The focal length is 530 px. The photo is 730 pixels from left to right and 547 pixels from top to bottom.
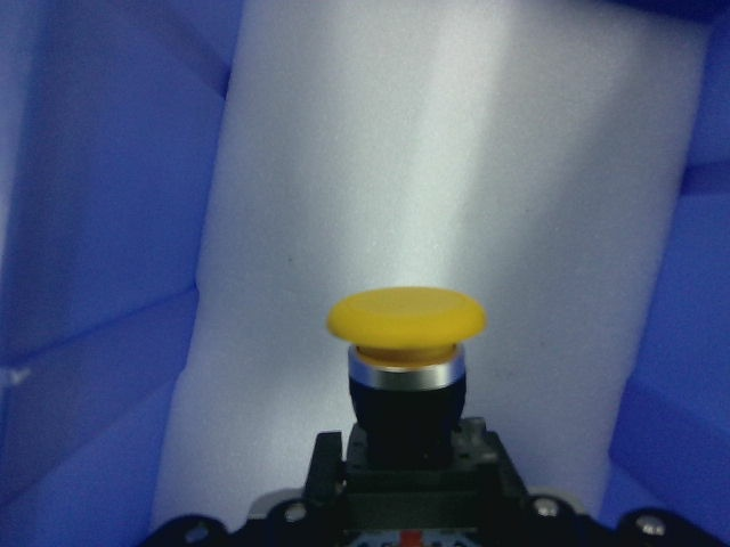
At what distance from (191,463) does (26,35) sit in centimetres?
16.6

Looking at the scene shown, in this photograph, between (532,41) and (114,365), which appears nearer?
(114,365)

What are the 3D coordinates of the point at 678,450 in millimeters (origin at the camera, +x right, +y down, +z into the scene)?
(102, 58, 174)

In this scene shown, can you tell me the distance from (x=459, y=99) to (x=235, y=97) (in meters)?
0.083

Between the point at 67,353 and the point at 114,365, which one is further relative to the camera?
the point at 114,365

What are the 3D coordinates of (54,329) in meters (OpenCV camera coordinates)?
(-0.067, 0.012, 0.114)

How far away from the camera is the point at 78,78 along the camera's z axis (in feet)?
0.345

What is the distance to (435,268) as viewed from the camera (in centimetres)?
20.4

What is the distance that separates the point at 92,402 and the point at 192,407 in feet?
0.241

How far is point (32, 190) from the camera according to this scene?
98mm

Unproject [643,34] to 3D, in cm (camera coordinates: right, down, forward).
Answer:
(10.3, -9.0, 19.8)

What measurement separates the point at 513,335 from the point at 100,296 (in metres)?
0.145

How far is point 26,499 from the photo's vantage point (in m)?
0.116

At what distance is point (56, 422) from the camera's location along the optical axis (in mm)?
120

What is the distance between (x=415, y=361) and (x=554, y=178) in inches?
4.17

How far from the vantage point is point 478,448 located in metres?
0.142

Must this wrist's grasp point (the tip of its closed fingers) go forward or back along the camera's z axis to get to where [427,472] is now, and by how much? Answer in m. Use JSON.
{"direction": "back", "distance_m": 0.030}

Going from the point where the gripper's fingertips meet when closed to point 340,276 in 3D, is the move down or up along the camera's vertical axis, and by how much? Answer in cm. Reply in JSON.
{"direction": "up", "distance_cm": 5.7}

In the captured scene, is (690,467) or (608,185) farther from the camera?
(608,185)

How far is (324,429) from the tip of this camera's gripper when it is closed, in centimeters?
5.7

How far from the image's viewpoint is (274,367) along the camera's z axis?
0.207m

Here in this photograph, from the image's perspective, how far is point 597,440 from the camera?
0.688ft

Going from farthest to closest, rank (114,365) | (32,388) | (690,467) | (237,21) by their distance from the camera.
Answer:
(237,21), (690,467), (114,365), (32,388)

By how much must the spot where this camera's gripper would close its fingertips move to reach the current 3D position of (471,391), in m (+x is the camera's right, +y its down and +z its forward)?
(0.029, -0.011, 0.048)

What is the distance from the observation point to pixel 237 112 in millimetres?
198

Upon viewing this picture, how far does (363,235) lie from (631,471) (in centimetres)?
13.2

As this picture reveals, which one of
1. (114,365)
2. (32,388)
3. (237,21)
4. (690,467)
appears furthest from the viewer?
(237,21)
